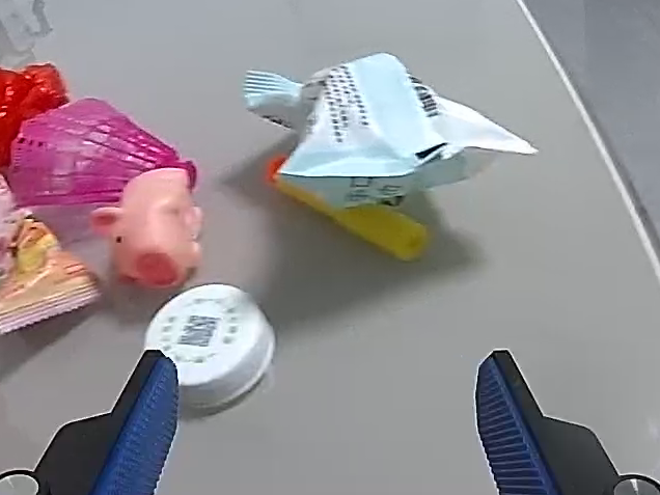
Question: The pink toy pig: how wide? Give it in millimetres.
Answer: 34

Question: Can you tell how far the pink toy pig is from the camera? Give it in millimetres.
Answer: 200

